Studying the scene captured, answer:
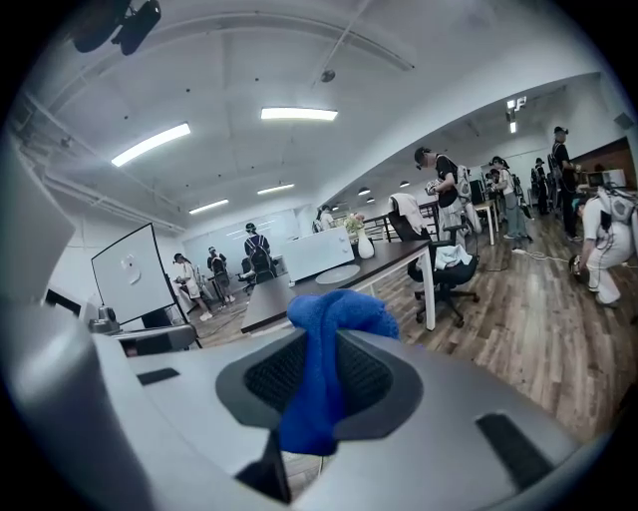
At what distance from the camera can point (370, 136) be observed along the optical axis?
2890 millimetres

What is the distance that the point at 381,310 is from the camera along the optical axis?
4.45 inches

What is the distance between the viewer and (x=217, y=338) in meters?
2.064

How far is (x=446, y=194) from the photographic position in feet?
4.741

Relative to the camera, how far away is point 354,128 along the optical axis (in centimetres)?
307.8

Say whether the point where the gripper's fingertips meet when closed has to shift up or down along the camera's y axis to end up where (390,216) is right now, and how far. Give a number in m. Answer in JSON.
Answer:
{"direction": "up", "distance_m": 0.404}

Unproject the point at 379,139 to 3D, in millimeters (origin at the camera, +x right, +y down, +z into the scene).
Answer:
(1277, -2577, 2763)

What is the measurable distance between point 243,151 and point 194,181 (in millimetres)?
1986

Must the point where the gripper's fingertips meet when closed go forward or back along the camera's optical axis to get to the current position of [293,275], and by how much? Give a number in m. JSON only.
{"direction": "forward", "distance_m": 0.846}

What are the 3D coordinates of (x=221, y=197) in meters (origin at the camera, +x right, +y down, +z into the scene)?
(-3.532, -2.017, 4.536)

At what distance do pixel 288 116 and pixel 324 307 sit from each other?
277.4 cm

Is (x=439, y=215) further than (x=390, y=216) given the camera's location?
Yes

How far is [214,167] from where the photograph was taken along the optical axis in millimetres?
3510

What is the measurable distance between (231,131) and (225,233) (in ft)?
10.975

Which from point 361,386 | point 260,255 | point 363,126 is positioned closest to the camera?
point 361,386

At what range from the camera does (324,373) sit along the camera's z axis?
0.097 m

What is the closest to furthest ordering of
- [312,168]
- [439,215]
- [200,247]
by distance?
[439,215], [200,247], [312,168]

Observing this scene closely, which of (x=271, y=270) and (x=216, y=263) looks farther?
(x=216, y=263)

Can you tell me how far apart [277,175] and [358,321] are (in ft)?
20.304

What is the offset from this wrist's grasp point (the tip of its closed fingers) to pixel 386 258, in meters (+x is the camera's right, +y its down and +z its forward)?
(0.394, -0.025, 0.761)

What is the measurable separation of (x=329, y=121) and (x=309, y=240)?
12.823ft

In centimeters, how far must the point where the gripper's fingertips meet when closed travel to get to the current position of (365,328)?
4.2

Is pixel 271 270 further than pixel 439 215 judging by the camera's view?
Yes

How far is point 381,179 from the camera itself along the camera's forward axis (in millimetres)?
4737

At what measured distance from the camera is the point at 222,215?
4.717m

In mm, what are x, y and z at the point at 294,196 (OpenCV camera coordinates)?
(-1069, -2261, 5561)

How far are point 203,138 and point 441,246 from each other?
15.052ft
